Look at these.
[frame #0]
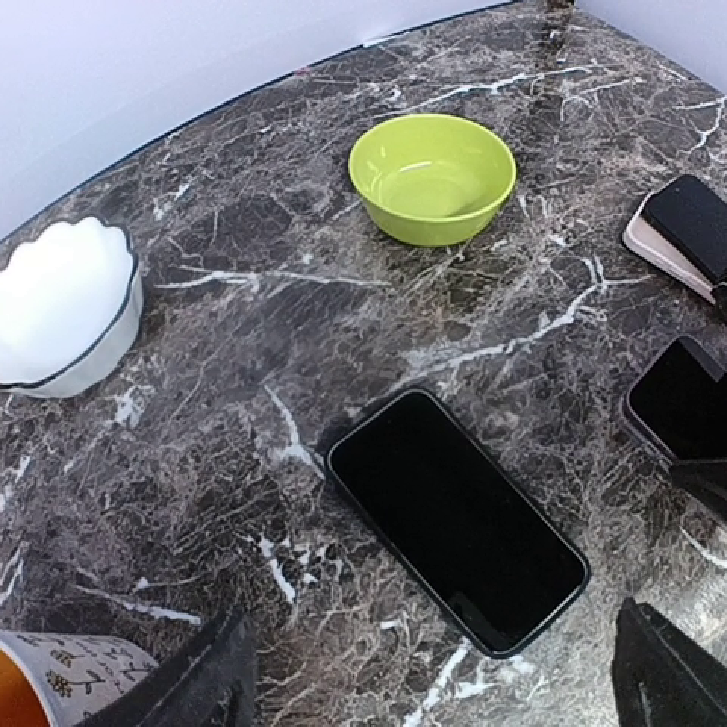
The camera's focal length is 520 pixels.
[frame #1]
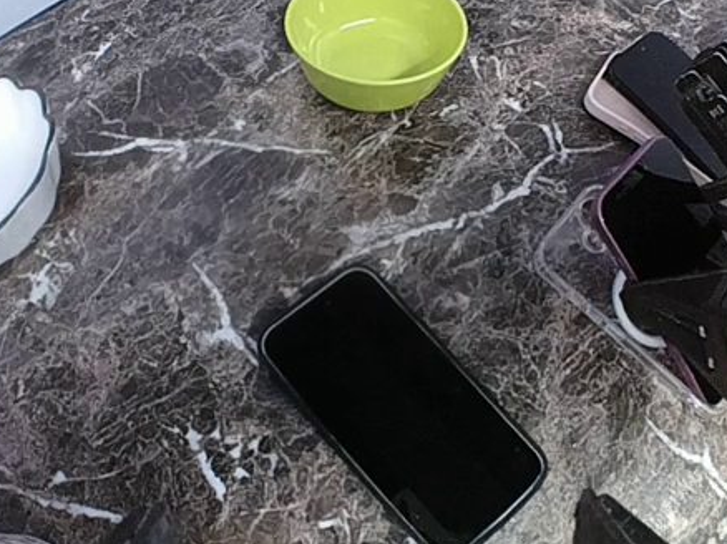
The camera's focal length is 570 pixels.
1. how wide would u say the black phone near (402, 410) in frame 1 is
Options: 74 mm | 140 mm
74 mm
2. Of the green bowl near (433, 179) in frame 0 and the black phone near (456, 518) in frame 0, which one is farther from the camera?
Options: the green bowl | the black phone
the green bowl
